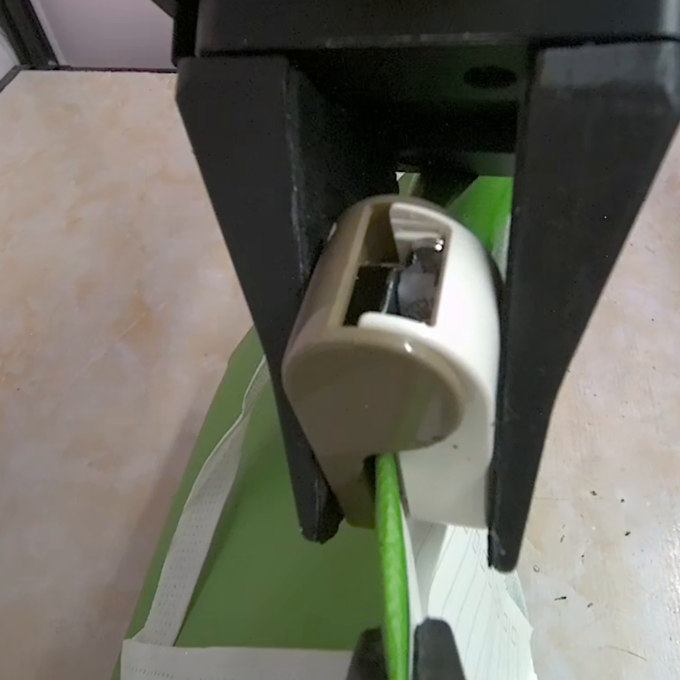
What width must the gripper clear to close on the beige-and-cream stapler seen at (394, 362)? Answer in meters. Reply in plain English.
The real-world width of the beige-and-cream stapler seen at (394, 362) is close to 0.031 m.
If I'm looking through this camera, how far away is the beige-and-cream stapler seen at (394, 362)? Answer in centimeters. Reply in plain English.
In camera coordinates, the beige-and-cream stapler seen at (394, 362) has a depth of 8.3 cm.
